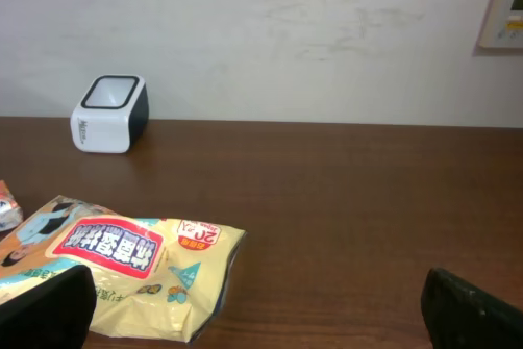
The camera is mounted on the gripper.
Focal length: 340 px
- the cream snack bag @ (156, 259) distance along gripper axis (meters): 0.154
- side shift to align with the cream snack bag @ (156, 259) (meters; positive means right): -0.086
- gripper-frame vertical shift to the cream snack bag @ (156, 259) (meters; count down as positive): 0.125
